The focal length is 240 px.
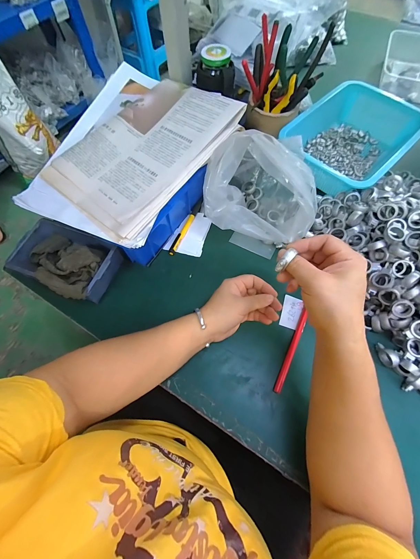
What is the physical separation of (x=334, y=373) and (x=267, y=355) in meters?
0.129

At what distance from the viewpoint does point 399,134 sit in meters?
0.527

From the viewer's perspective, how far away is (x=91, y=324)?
1.209 feet

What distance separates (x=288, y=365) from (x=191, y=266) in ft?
0.713

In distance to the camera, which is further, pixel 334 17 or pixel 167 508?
pixel 334 17

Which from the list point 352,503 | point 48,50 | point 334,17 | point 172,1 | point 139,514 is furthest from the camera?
point 48,50

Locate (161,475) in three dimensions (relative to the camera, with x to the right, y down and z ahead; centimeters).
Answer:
(-4.8, 19.1, 24.0)

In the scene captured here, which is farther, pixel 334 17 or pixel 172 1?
pixel 334 17

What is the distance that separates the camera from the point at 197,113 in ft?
1.256

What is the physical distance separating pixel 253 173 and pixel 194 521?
0.504m

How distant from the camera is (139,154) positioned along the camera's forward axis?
14.93 inches

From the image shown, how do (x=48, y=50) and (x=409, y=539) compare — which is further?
(x=48, y=50)

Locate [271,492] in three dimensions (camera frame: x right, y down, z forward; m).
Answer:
(0.093, 0.325, 0.376)

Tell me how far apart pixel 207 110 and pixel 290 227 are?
0.227 metres

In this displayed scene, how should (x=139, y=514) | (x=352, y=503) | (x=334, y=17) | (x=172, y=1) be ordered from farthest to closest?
(x=334, y=17) → (x=172, y=1) → (x=352, y=503) → (x=139, y=514)

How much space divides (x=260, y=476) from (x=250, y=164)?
0.543 meters

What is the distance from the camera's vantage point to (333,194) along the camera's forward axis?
44.6 cm

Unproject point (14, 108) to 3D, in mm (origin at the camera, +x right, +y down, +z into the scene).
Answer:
(-919, -807, 1124)

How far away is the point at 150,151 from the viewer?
37.7 cm

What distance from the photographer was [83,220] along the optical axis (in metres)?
0.353

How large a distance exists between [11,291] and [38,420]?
1.369 metres

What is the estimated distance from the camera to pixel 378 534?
205mm

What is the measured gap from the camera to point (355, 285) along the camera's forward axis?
0.229 meters
